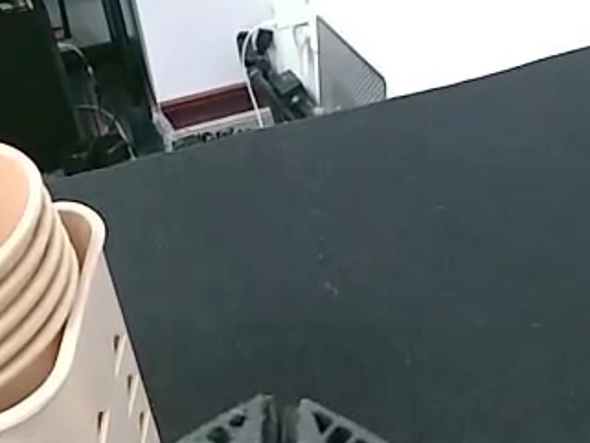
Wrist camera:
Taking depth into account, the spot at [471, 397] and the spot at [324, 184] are 17.7 cm apart.
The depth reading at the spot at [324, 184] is 48.7 cm.
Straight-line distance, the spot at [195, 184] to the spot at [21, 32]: 118.0 cm.
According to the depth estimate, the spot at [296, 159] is 50.9 cm from the camera.
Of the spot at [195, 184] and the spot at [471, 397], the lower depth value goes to the spot at [471, 397].
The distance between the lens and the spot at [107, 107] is 171.1 cm.
